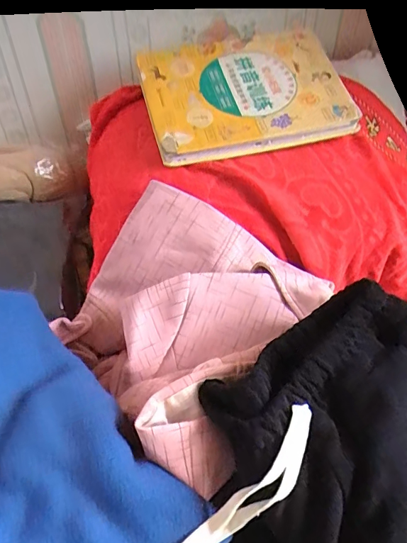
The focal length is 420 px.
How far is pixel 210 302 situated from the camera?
1.560 ft

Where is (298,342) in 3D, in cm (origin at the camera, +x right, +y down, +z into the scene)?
(9.1, 6.8, 40.7)

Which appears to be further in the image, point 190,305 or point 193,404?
point 190,305

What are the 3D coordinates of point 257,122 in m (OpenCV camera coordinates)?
(0.073, -0.201, 0.570)

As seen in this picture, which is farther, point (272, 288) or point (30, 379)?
point (272, 288)

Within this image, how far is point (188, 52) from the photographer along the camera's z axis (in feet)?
2.095

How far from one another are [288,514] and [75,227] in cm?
50.1

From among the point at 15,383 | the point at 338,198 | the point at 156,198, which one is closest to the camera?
the point at 15,383

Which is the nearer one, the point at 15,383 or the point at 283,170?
the point at 15,383

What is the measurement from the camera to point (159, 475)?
0.369 m

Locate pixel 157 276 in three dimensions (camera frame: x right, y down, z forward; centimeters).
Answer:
(-5.9, 0.6, 54.1)

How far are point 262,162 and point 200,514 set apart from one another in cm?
41.6

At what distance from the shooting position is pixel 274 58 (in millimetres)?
635

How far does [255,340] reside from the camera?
48.1 cm

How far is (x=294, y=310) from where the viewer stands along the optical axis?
49.7cm

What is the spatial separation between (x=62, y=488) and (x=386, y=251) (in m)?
0.480

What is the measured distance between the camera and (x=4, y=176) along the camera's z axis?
0.626 m

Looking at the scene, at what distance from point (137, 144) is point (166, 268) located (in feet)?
0.582

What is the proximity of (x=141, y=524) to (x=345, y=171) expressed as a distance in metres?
0.489

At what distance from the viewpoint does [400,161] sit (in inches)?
24.45

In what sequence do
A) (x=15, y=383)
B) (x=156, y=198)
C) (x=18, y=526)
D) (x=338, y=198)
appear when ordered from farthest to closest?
1. (x=338, y=198)
2. (x=156, y=198)
3. (x=15, y=383)
4. (x=18, y=526)

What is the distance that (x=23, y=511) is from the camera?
0.340 m

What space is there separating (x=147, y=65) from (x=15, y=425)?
50.8cm
